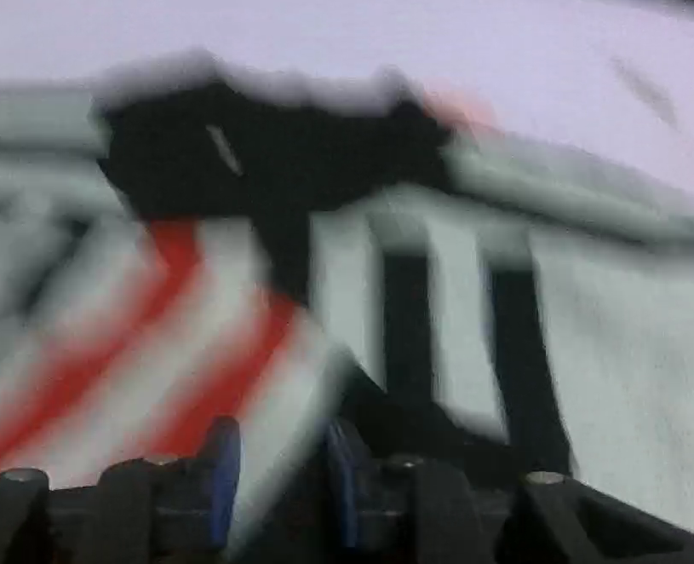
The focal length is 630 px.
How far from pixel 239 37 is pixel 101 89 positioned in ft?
0.26

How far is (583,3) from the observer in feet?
1.27

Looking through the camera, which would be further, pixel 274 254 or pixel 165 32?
pixel 165 32

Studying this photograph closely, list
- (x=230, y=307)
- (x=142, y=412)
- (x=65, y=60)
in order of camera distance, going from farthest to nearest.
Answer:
1. (x=65, y=60)
2. (x=230, y=307)
3. (x=142, y=412)

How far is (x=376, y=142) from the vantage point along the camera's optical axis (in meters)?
0.25

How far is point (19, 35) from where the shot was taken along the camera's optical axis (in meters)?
0.32

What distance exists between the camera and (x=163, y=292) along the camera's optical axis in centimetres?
19.7

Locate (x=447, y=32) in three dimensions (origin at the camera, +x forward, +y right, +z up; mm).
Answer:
(334, 58, 139)

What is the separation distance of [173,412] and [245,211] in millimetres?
85

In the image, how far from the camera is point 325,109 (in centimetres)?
26.8

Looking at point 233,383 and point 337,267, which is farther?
point 337,267

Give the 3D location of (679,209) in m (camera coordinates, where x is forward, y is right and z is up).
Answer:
(0.243, 0.143, 0.031)

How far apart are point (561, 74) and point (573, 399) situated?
201mm

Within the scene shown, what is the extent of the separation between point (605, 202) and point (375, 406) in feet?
0.45

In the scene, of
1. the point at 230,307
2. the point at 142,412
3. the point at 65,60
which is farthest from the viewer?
the point at 65,60

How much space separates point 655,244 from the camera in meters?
0.23

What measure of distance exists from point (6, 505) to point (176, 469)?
3.1 centimetres

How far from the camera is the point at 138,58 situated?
29.9 cm

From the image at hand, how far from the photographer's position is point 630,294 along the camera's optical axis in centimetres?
20.8

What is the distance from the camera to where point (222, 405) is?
0.17 meters

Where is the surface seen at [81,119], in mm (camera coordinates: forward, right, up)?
(260, -118, 73)

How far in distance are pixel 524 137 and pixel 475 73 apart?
5.7cm

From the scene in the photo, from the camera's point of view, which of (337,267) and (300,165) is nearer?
(337,267)
